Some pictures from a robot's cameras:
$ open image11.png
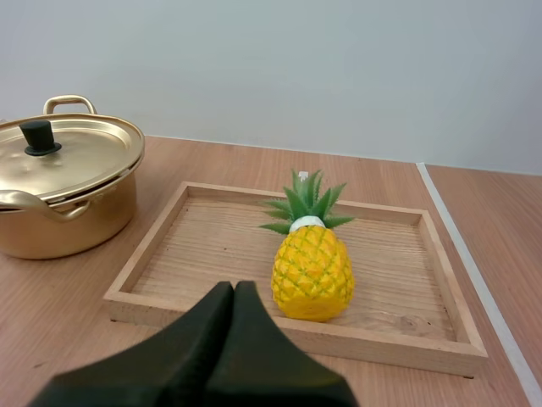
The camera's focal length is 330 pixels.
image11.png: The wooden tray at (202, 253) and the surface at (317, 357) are 0.129 m apart.
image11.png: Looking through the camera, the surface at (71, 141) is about 0.308 m away.
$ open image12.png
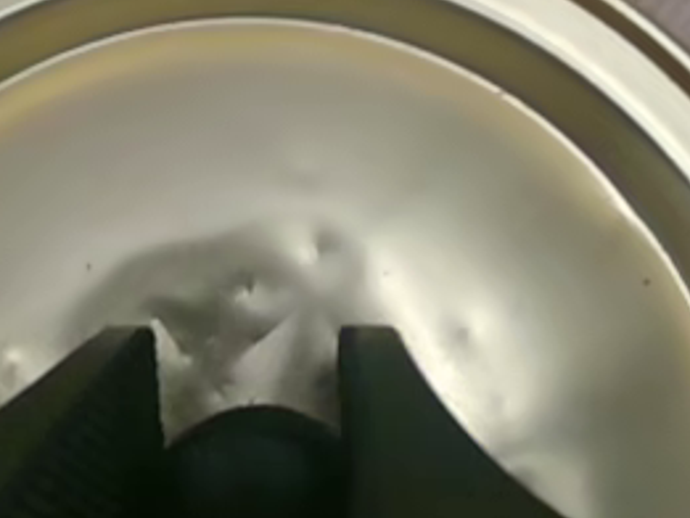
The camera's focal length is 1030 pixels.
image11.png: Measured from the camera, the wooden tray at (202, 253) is 0.291 m away.
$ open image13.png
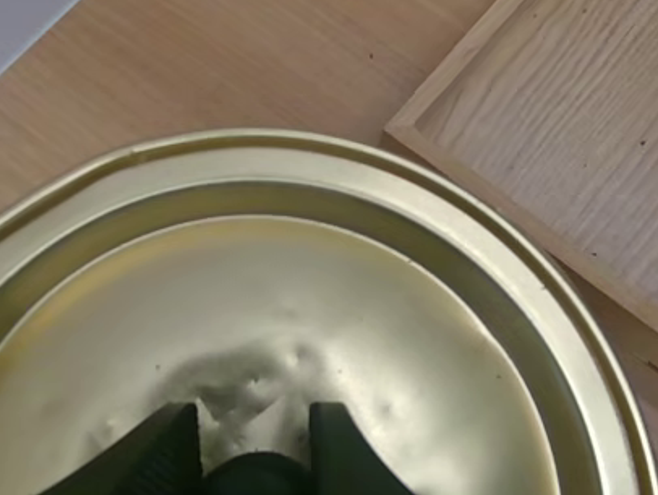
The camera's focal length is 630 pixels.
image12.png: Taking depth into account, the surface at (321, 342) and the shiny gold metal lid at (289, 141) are 0.028 m apart.
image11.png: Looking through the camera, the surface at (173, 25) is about 0.401 m away.
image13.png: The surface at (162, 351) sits 0.138 m from the camera.
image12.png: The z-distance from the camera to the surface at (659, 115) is 0.140 m.
